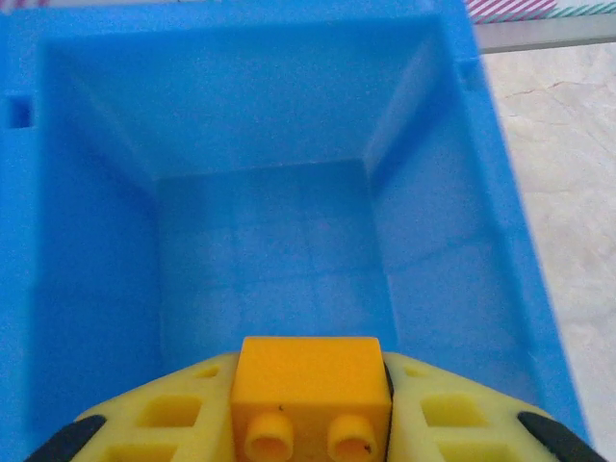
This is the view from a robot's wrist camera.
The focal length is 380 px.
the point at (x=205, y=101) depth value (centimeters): 15
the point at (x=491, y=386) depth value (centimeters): 13
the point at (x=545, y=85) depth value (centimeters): 26
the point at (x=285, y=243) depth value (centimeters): 22
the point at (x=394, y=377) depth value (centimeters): 8
